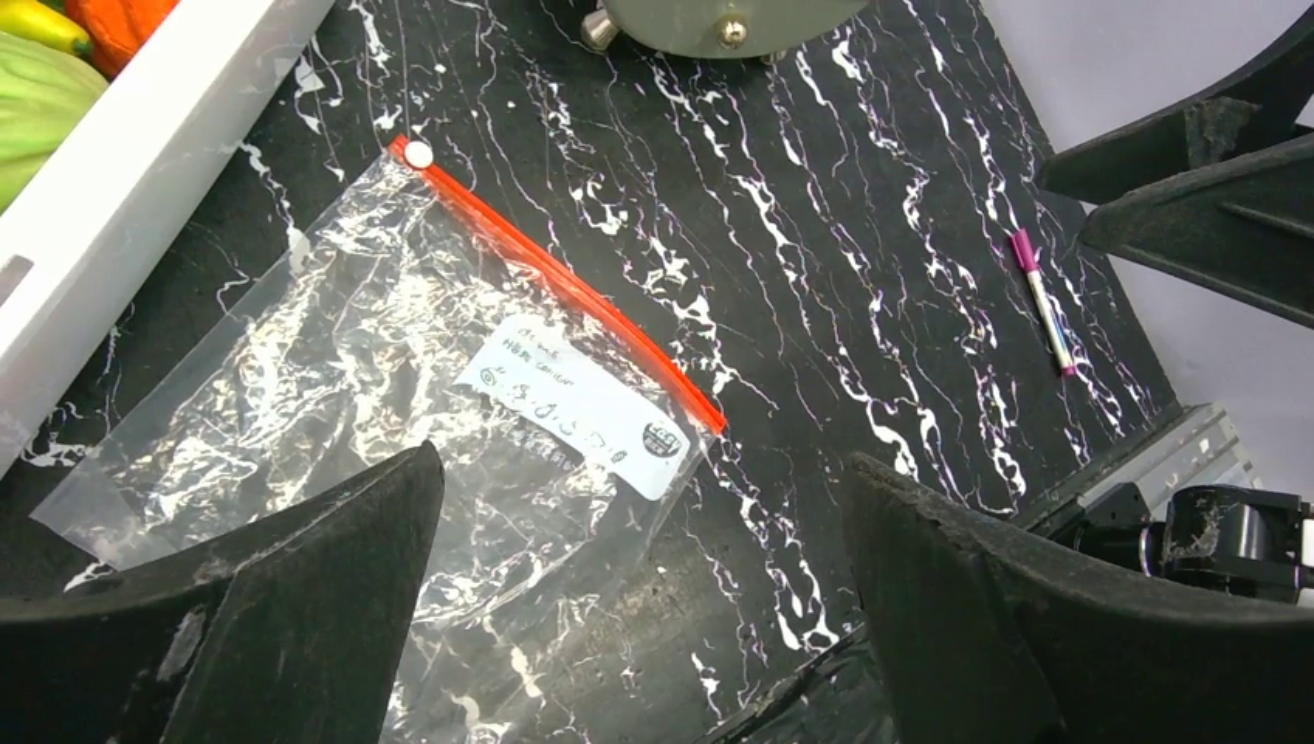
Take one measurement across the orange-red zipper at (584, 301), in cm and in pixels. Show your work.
True size ≈ 24.3 cm
Edge pixels: (427, 168), (726, 421)
Size in the image = √((726 - 427)² + (421 - 168)²) = 392 px
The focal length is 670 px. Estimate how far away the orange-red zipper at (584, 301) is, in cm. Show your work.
Distance from the camera = focal length × true size / size in the image = 670 × 24.3 / 392 = 41.5 cm
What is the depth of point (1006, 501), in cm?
53.7
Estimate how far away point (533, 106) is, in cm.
45.1
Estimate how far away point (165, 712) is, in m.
0.066
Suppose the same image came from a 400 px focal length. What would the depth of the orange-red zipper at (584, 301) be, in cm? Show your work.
Distance from the camera = focal length × true size / size in the image = 400 × 24.3 / 392 = 24.8 cm
